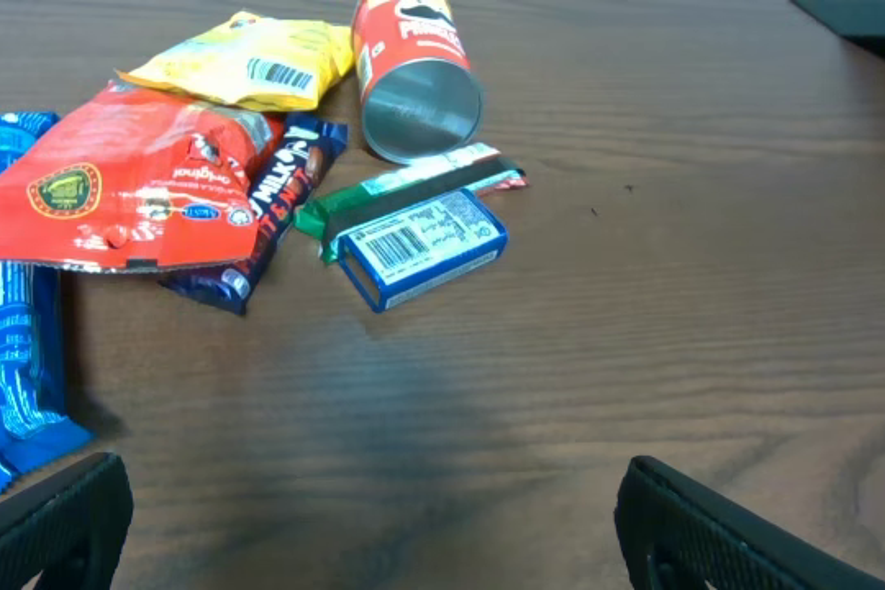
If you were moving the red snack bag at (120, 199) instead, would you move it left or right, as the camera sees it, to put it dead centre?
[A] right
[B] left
[A] right

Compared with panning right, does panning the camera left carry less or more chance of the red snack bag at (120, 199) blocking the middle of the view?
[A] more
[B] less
[A] more

